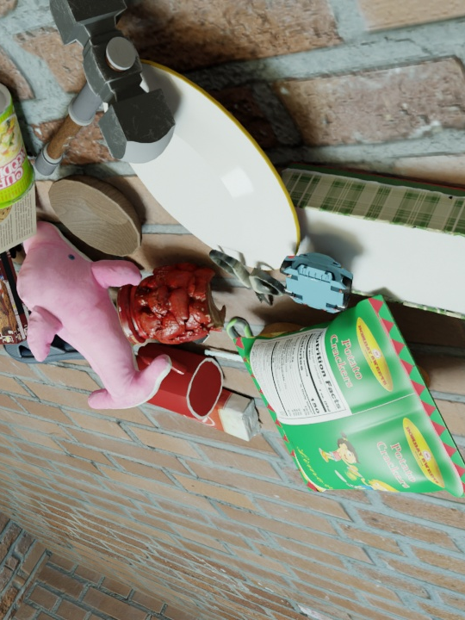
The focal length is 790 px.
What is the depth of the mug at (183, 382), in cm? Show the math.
Edges: (136, 360), (222, 387)
Physical size ≈ 12.2 cm
Apparent size = √((222 - 136)² + (387 - 360)²) = 90 px
Distance = focal length · physical size / apparent size = 790 · 12.2 / 90 = 107.1 cm
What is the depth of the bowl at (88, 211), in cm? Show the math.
Edges: (60, 179), (134, 253)
Physical size ≈ 11.4 cm
Apparent size = √((134 - 60)² + (253 - 179)²) = 105 px
Distance = focal length · physical size / apparent size = 790 · 11.4 / 105 = 85.8 cm
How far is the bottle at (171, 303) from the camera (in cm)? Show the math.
Edges: (116, 306), (224, 306)
Physical size ≈ 12.1 cm
Apparent size = 224 - 116 = 108 px
Distance = focal length · physical size / apparent size = 790 · 12.1 / 108 = 88.5 cm
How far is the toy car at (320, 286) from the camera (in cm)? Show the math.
Edges: (282, 273), (352, 273)
Physical size ≈ 6.0 cm
Apparent size = 352 - 282 = 70 px
Distance = focal length · physical size / apparent size = 790 · 6.0 / 70 = 67.7 cm
